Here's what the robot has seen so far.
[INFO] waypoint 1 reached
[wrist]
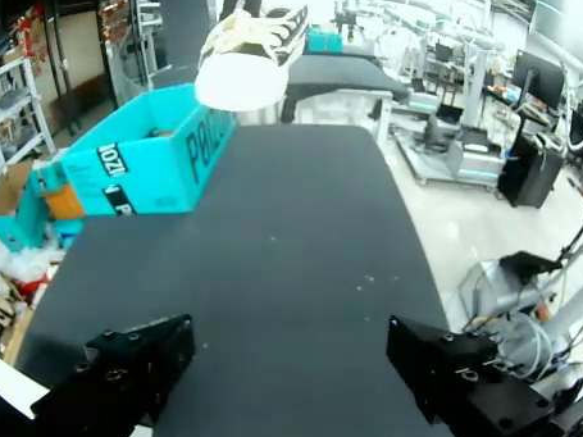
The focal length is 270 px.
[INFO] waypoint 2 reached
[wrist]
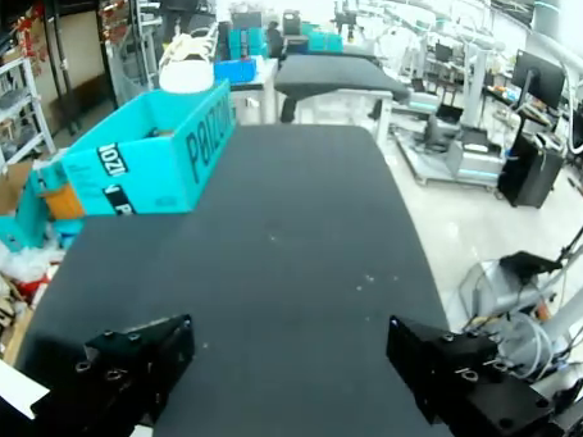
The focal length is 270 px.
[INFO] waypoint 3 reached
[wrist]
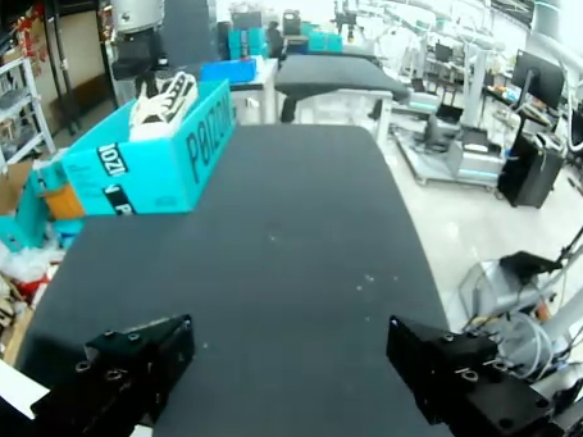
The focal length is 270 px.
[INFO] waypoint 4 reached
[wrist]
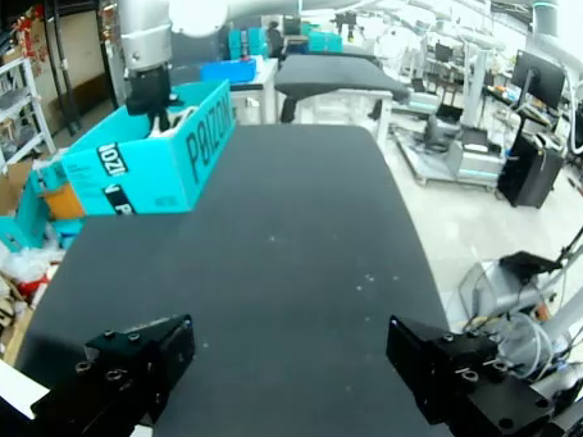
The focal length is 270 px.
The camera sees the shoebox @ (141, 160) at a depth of 40.4cm.
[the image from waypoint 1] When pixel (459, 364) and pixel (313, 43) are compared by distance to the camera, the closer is pixel (459, 364).
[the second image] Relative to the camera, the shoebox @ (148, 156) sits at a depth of 40.0cm.
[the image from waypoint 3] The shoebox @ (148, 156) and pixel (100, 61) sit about 330.8cm from each other.
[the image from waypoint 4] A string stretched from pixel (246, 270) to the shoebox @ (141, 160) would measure 25.8cm.
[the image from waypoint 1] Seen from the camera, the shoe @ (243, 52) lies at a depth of 22.7cm.
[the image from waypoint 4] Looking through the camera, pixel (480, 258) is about 128.4cm away.
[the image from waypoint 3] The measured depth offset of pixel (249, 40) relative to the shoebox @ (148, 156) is 129.8cm.
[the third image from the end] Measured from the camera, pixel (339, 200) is 50.5cm away.
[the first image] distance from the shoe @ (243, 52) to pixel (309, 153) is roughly 43.0cm
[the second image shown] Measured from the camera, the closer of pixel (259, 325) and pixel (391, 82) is pixel (259, 325).
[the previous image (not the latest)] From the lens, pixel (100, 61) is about 224.4cm away.
